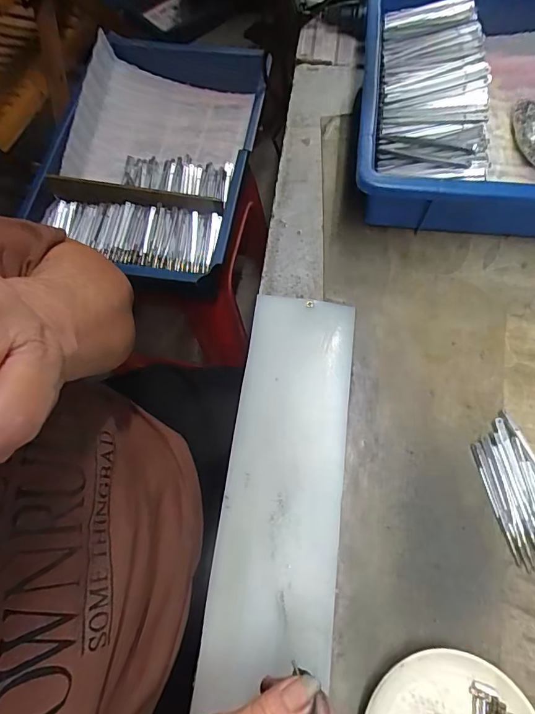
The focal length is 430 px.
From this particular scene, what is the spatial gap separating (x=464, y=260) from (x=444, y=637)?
1.059 ft

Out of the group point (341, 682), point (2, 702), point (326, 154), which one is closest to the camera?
point (2, 702)

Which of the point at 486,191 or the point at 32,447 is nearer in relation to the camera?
the point at 32,447

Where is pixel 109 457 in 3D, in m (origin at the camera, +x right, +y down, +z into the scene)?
(-0.107, 0.068, 0.290)

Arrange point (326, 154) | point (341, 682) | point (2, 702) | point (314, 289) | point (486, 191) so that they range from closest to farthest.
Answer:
point (2, 702)
point (341, 682)
point (486, 191)
point (314, 289)
point (326, 154)

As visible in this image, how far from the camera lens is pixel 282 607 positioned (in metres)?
0.313

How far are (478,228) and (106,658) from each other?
1.490 ft

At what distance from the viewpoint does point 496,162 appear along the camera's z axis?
44.8 cm

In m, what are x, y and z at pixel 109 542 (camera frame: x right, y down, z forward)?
(-0.104, 0.122, 0.282)

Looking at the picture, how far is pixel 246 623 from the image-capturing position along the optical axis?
0.309 meters

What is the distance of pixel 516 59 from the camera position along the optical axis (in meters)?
0.478

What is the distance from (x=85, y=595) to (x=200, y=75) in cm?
72.9

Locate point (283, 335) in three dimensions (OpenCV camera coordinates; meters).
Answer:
(0.015, -0.019, 0.384)

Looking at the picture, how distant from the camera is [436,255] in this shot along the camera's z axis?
41.9 cm

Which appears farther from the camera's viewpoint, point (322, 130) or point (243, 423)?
point (322, 130)

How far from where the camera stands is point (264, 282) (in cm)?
41.3

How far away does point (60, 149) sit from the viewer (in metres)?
0.611

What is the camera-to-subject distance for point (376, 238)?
0.426 meters

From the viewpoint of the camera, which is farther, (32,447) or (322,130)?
(322,130)

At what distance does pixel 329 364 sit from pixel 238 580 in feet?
0.610

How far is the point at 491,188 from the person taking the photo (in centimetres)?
35.5

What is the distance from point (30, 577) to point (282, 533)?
0.173m

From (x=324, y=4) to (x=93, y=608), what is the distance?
0.640 m
